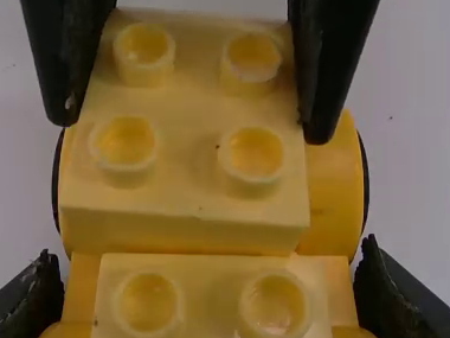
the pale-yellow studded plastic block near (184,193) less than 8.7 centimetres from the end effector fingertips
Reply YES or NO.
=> YES
